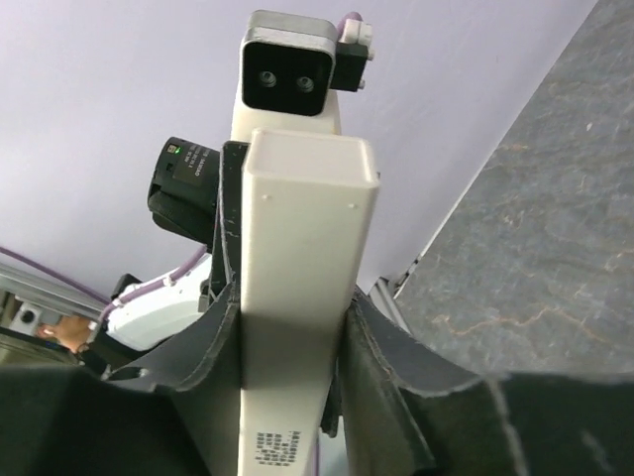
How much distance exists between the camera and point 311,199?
0.095 m

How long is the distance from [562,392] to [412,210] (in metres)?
0.799

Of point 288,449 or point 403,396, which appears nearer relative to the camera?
point 403,396

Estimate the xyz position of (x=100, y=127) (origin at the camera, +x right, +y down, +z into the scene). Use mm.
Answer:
(-352, -180, 677)

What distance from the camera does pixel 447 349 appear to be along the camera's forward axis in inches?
23.89

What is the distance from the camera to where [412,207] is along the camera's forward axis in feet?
2.663

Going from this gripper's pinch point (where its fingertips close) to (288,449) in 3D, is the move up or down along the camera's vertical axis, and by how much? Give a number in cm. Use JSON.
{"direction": "down", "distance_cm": 6.5}

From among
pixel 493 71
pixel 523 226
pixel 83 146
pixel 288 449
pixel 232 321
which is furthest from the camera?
pixel 493 71

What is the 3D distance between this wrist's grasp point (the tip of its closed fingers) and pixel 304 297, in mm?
37

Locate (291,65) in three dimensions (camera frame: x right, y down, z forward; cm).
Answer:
(-1.2, -7.9, 19.6)

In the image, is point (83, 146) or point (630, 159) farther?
point (83, 146)

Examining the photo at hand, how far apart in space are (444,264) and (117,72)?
597 millimetres

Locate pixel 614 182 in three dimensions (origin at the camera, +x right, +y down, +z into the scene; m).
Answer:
(0.328, -0.061, 0.484)

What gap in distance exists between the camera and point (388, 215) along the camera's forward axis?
811 millimetres

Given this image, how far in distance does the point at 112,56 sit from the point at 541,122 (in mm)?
648

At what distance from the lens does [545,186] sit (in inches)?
22.58

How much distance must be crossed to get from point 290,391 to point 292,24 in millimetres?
156

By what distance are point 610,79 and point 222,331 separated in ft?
2.091

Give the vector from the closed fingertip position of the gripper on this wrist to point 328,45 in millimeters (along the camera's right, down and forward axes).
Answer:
(13, -103, 40)

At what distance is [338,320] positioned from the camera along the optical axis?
119mm

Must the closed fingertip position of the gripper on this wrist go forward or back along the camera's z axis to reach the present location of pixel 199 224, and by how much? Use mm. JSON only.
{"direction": "forward", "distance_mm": 144}

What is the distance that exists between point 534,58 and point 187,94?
58.0 cm

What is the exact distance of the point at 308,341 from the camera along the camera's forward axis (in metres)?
0.123

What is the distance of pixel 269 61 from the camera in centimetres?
19.4

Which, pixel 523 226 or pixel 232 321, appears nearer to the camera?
pixel 232 321

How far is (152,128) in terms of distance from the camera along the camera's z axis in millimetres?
691

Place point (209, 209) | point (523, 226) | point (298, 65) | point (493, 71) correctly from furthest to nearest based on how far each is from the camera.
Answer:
point (493, 71) > point (523, 226) > point (209, 209) > point (298, 65)
